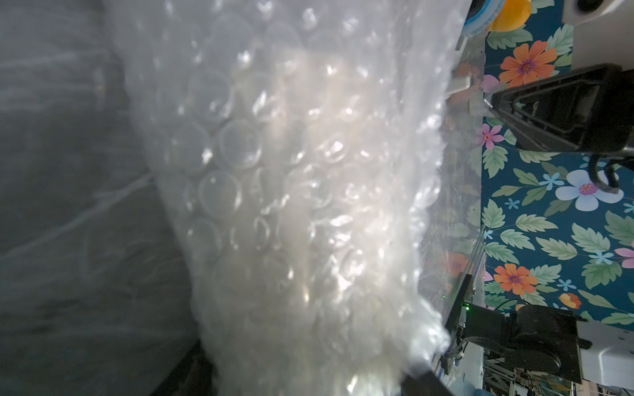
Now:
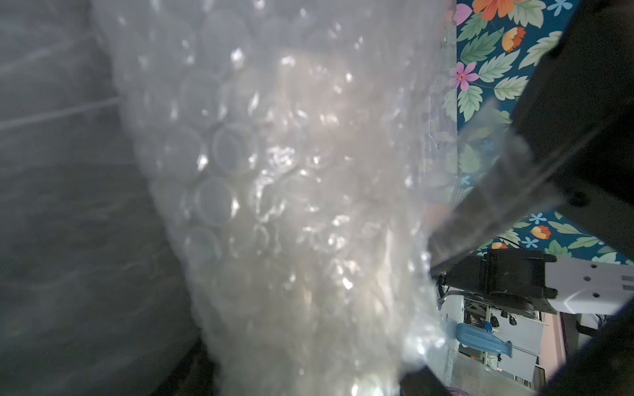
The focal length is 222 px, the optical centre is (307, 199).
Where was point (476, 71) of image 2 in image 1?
[502, 134]
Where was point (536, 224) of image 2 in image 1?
[564, 291]
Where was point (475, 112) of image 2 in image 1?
[500, 170]
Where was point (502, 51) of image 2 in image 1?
hidden
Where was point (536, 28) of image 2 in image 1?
hidden
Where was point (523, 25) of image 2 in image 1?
hidden
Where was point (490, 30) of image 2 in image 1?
hidden
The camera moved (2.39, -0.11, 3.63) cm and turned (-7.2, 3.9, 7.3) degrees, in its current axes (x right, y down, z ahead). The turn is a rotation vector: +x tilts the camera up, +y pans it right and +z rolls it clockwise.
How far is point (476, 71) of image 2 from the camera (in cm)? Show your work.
In image 1: (502, 134)
Lens distortion: small, but non-square pixels can throw off triangulation
Depth ≈ 49.5 cm
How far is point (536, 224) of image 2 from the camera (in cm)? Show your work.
In image 1: (564, 291)
Lens distortion: small
Corrected for the turn = (564, 291) rotated by (7.2, -3.9, -7.3) degrees = (531, 226)
Parallax in x = 531 - 536 = -5 px, too small to triangulate
Depth ≈ 55.2 cm
